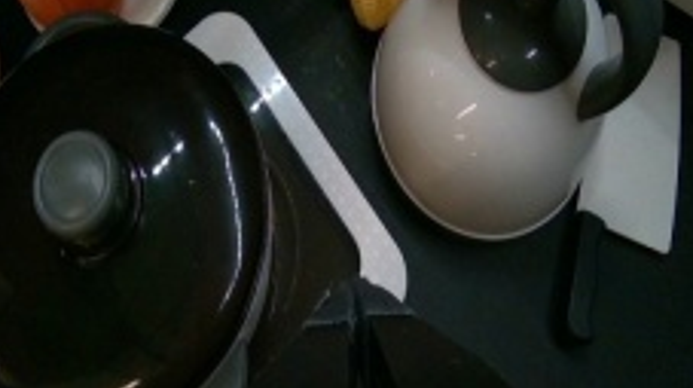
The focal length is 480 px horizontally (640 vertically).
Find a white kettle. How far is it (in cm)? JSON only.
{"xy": [499, 65], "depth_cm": 20.2}
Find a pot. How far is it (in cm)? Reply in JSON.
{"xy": [108, 224], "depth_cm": 13.9}
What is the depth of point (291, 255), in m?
0.221
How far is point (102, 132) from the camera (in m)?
0.152
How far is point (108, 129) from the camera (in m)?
0.152
